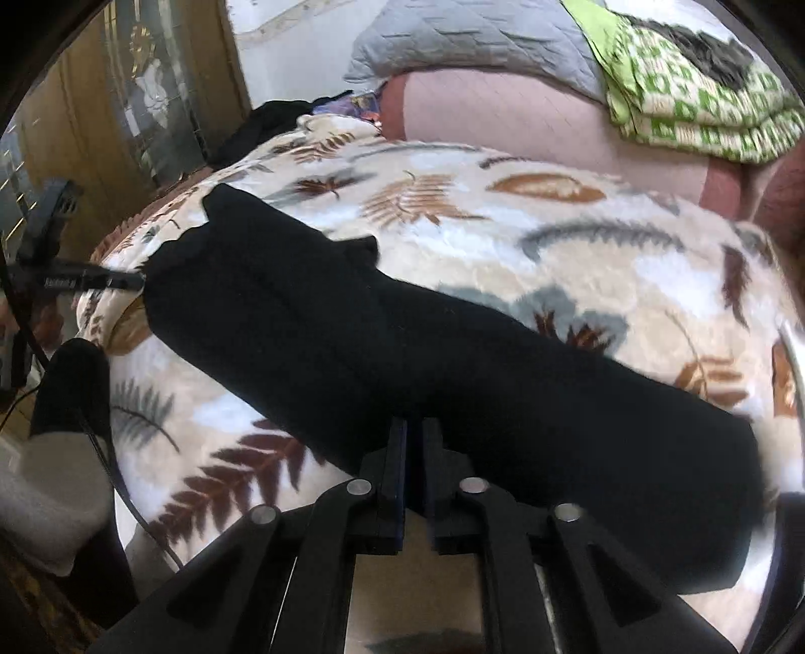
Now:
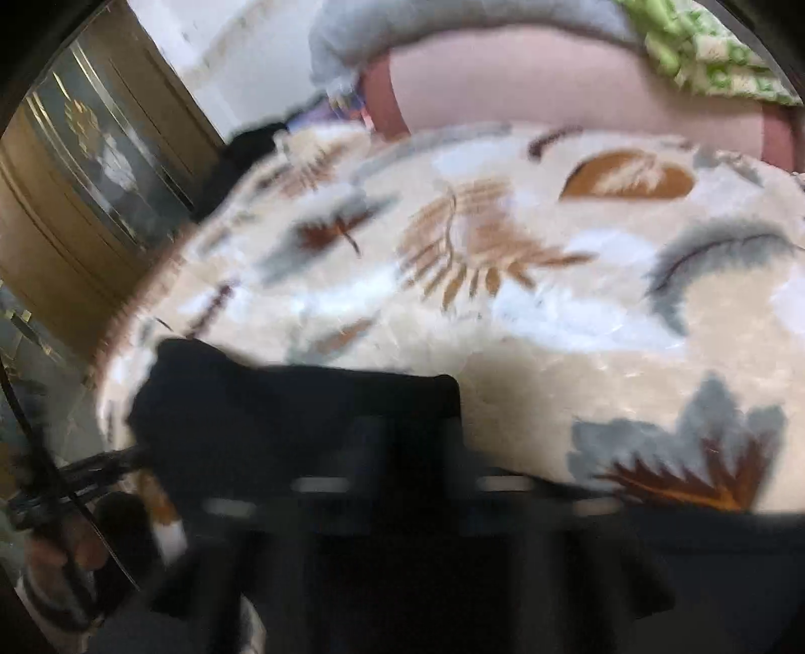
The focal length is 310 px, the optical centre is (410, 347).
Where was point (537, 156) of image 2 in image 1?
[487, 167]
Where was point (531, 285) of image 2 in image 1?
[437, 224]
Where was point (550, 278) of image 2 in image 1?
[452, 223]
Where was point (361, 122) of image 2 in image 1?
[372, 124]
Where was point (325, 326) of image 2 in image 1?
hidden
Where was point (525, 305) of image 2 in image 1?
[429, 231]
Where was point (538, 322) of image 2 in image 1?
[433, 239]
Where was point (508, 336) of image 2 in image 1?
[412, 242]
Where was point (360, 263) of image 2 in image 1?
[337, 204]
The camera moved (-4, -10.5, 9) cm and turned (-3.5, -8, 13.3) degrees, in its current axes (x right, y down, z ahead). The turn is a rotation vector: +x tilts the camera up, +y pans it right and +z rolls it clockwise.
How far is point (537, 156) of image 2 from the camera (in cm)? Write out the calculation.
In image 1: (487, 167)
Lens distortion: too large to triangulate
Depth ~ 26.8 cm
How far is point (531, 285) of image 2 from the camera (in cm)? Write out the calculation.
In image 1: (437, 224)
Lens distortion: too large to triangulate
Depth ~ 18.1 cm
